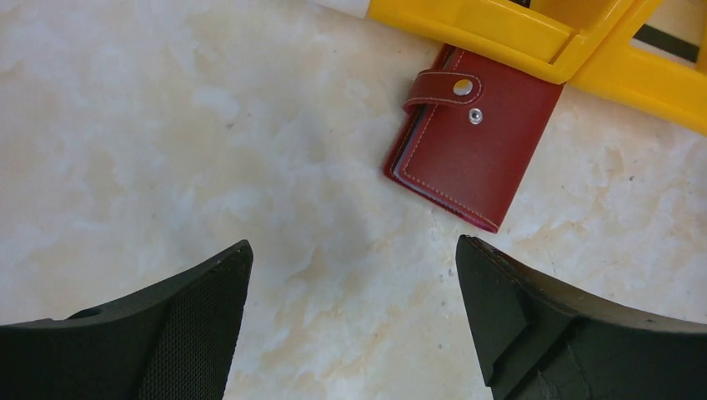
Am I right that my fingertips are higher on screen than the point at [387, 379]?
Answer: Yes.
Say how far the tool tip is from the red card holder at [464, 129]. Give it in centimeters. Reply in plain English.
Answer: 9.9 cm from the fingertips.
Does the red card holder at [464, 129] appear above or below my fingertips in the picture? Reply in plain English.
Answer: The red card holder at [464, 129] appears above the fingertips in the picture.
